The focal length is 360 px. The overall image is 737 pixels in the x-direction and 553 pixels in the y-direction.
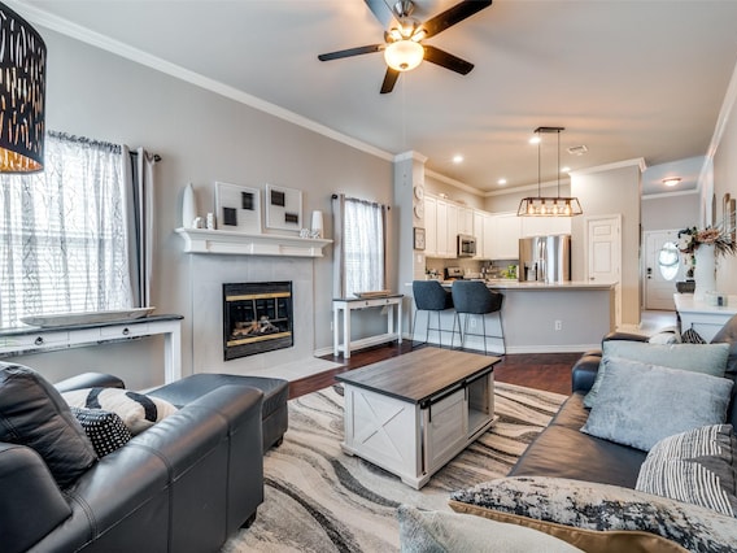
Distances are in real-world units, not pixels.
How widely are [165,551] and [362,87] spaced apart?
3808 millimetres

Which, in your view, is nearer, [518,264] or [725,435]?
[725,435]

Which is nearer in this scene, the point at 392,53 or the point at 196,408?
the point at 196,408

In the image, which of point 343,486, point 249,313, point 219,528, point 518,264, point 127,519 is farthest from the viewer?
point 518,264

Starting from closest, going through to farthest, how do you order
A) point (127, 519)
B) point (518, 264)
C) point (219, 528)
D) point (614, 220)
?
point (127, 519) → point (219, 528) → point (614, 220) → point (518, 264)

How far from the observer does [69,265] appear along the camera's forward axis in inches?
105

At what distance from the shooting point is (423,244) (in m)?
5.88

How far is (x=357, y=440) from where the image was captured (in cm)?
209

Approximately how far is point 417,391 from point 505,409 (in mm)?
1344

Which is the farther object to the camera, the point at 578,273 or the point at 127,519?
the point at 578,273

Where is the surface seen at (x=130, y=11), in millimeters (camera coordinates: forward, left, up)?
(2543, 1707, 1901)

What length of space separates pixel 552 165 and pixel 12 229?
22.9ft

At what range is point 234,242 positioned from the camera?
360cm

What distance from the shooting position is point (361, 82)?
3.55 meters

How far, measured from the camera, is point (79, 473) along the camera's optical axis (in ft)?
2.96

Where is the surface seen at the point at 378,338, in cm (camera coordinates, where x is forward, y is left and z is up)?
(539, -14, -92)

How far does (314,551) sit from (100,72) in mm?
3613

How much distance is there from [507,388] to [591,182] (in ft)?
15.9

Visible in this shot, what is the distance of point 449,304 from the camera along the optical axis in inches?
203

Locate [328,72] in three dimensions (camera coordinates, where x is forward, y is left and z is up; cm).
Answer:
(336, 37, 191)

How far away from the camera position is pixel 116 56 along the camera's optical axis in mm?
2918

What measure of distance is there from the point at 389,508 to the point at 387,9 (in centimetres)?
284

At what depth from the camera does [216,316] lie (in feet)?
11.6
